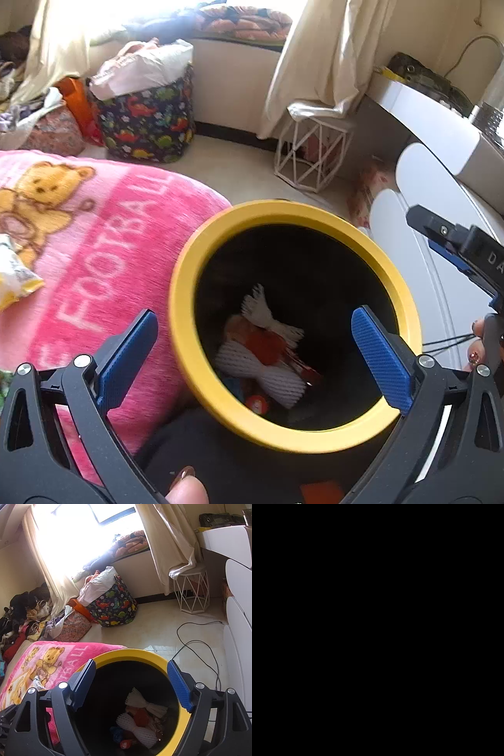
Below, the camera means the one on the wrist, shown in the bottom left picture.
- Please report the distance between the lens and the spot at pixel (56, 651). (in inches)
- 18.0 in
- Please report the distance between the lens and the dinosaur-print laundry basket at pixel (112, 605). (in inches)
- 45.8 in
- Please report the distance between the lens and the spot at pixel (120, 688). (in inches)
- 12.5 in
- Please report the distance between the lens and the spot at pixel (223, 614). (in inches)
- 31.2 in
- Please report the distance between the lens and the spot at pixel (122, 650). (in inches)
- 10.6 in
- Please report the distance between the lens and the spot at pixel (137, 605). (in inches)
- 59.6 in
